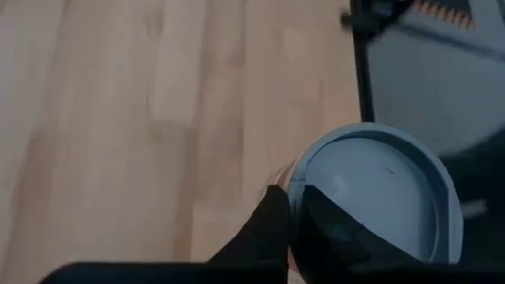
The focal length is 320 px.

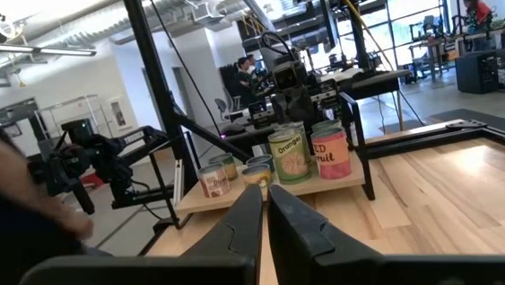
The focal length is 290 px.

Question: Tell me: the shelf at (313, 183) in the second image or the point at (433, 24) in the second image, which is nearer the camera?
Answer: shelf at (313, 183) in the second image

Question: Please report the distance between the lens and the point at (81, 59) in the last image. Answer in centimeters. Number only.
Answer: 502.4

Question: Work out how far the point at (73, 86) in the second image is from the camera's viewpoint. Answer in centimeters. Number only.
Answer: 508.3

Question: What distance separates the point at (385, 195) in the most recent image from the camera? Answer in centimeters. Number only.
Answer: 54.0

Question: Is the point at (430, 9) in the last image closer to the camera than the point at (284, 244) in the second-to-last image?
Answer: no

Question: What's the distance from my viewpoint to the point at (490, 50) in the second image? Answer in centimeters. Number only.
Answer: 454.6

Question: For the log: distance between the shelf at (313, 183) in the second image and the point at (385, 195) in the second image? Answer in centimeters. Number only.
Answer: 13.0

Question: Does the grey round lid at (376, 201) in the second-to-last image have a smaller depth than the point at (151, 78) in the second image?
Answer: yes

